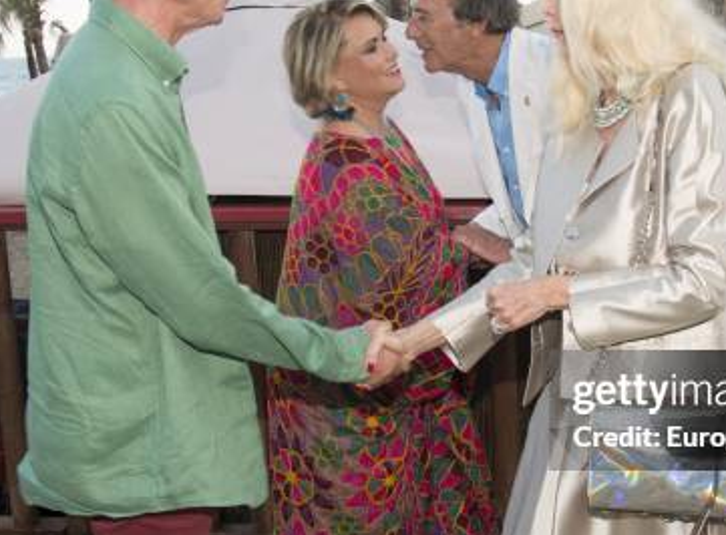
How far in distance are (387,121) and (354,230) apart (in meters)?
0.31

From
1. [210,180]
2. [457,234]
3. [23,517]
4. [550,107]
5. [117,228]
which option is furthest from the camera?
[210,180]

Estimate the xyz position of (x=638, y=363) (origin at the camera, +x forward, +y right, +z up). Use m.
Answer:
(2.02, 0.47, -0.16)

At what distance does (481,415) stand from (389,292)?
1163 mm

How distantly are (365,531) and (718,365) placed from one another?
1223mm

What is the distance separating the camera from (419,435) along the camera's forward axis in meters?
3.04

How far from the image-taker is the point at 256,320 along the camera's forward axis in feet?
6.48

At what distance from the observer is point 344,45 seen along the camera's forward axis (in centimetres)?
275

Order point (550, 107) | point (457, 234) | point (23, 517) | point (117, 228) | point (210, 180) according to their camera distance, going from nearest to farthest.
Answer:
point (117, 228) < point (550, 107) < point (457, 234) < point (23, 517) < point (210, 180)

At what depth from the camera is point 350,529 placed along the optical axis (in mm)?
2965

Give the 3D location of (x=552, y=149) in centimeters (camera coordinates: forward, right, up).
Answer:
(223, 36, 22)

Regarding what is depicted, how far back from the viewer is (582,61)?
202 centimetres

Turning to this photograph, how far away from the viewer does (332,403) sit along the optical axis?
2.89m

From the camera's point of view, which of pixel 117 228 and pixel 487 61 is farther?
pixel 487 61

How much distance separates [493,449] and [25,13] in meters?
54.6

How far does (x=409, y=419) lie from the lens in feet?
9.75

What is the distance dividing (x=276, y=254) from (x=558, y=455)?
1867 mm

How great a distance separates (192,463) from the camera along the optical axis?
2.00 meters

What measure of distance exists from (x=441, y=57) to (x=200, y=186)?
1523 mm

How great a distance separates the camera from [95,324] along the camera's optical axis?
6.44ft

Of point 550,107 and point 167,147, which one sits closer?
point 167,147

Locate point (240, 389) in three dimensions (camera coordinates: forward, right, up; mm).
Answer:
(2105, -214, -213)

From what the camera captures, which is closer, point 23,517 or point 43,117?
point 43,117
